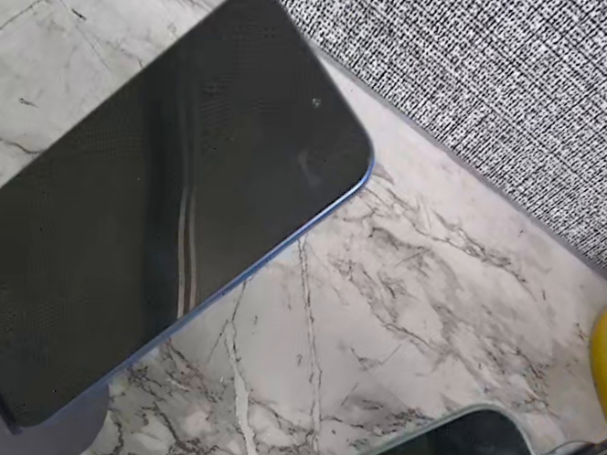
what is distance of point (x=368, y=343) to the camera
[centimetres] 38.0 centimetres.
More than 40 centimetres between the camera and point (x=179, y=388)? Nope.
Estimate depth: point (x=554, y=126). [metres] 0.539 metres.
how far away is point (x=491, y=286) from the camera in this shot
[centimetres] 47.6 centimetres.
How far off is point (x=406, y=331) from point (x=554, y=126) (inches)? 9.2 inches.
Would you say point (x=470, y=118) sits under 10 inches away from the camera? Nope.
